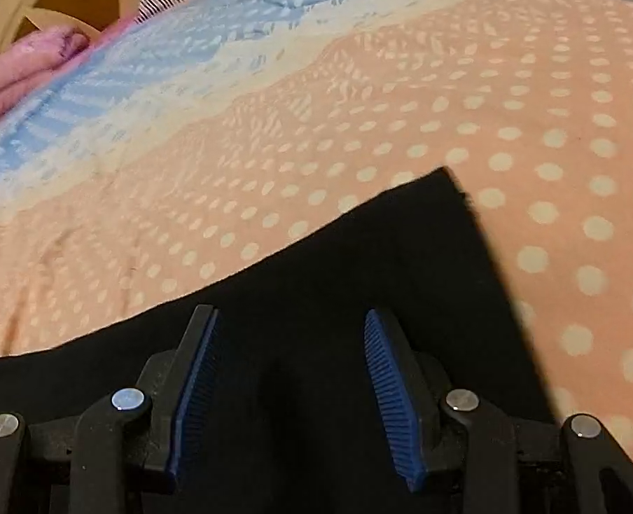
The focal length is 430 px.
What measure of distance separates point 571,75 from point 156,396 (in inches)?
9.51

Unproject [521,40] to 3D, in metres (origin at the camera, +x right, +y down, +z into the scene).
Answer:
(0.142, -0.140, 0.241)

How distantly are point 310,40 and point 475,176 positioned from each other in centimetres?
35.6

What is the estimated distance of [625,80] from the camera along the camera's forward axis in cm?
17.2

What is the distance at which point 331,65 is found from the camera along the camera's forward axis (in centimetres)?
35.7

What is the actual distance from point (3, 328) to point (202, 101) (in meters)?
0.33

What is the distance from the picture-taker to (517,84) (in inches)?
8.10

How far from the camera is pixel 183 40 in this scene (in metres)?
0.79

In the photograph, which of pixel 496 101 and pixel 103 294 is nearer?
pixel 496 101

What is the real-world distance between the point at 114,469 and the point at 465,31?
0.34 meters

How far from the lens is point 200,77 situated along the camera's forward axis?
0.54 meters

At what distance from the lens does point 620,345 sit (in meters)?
0.11

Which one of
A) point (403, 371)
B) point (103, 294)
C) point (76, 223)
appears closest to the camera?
point (403, 371)

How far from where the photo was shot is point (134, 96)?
24.71 inches

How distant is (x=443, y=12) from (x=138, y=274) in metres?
0.34

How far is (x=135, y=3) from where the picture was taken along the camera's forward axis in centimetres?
151.3

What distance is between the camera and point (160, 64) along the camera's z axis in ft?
2.32

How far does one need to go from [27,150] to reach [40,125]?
0.14 m

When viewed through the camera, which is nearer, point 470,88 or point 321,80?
point 470,88

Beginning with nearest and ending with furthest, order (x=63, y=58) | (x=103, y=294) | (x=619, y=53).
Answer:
(x=619, y=53), (x=103, y=294), (x=63, y=58)

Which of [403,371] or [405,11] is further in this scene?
[405,11]

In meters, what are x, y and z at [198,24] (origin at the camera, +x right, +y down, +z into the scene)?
(-0.265, -0.522, 0.849)

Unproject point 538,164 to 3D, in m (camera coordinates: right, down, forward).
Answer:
(0.095, -0.037, 0.163)
